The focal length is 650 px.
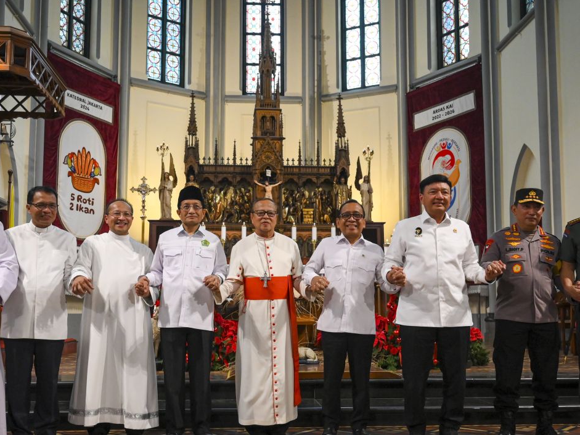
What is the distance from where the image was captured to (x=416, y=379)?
418 cm

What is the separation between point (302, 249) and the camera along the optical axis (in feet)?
39.1

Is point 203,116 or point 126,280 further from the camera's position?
point 203,116

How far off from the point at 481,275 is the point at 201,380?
1957 mm

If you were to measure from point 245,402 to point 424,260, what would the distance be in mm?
1527

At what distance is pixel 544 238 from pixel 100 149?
1054cm

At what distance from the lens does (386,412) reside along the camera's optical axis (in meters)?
5.04

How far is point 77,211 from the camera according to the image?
489 inches

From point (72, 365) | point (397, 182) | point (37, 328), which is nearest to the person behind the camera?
point (37, 328)

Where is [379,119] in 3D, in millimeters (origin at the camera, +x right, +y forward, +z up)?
(1997, 14530, 2182)

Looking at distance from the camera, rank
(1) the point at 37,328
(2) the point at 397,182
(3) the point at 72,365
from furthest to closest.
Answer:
(2) the point at 397,182
(3) the point at 72,365
(1) the point at 37,328

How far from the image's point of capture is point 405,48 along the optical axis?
14305mm

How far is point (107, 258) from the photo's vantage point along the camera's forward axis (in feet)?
14.5

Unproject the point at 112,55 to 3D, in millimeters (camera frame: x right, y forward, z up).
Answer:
(-3808, 13948, 3469)

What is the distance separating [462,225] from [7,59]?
3.95m

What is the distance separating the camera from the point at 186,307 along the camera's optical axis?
4.35 meters

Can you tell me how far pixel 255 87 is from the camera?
15.2m

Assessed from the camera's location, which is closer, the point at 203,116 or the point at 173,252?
the point at 173,252

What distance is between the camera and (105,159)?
13305mm

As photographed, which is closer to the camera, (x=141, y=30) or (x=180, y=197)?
(x=180, y=197)

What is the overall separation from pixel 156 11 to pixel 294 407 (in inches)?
489

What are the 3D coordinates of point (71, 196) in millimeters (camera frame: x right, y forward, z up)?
(-4153, 12336, 404)

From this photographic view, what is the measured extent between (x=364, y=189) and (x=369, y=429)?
787cm
